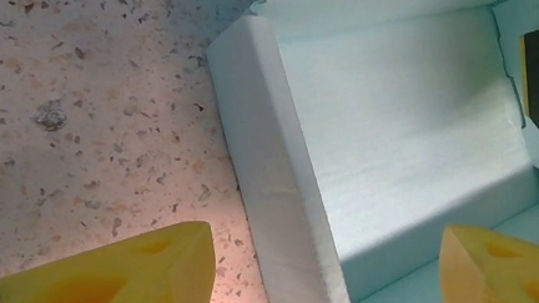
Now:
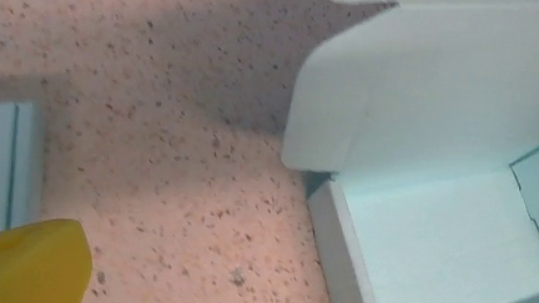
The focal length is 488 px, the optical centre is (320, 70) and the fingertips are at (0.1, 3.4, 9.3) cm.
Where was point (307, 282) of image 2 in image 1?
[178, 136]
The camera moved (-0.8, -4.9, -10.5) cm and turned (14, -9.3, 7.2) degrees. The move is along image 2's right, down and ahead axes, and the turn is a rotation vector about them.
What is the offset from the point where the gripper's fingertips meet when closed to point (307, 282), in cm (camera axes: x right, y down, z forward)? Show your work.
Match in image 1: (178, 136)
Lens distortion: small
Corrected for the turn = (178, 136) rotated by (-14, 9.3, -7.2) degrees = (271, 273)
Disparity in x = 271 - 307 = -36 px
Pixels from centre = 271 - 320 = -49 px
Depth = (focal length · move right - pixels from centre · move ahead) / disparity = (488 · (-0.8) - (-49) · (-10.5)) / (-36) = (-390.4 - 514.5) / (-36) = -904.9 / (-36) = 25.1 cm
Right of the camera = (x - centre x) · depth / focal length = (307 - 320) · 25.1 / 488 = -0.7 cm
Down from the camera = (y - centre y) · depth / focal length = (282 - 70) · 25.1 / 488 = 10.9 cm
Offset = (right, down, depth) - fingertips = (-0.7, 10.9, 25.1) - (0.1, 3.4, 9.3) = (-0.8, 7.5, 15.8) cm
Between the fingers? no
